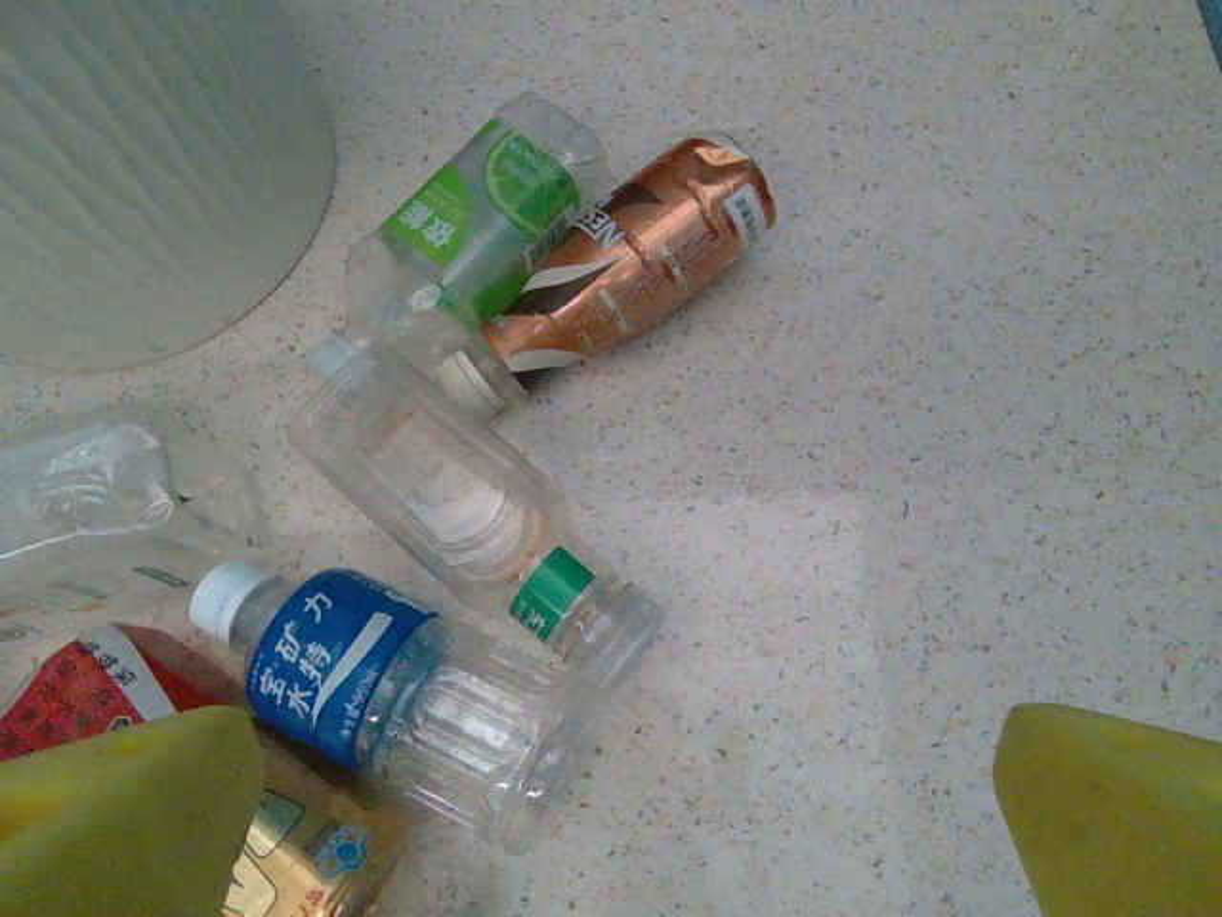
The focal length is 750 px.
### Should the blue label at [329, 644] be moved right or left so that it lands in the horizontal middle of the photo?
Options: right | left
right

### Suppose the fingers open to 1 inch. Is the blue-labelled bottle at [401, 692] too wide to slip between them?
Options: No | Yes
Yes

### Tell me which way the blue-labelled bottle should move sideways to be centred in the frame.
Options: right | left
right

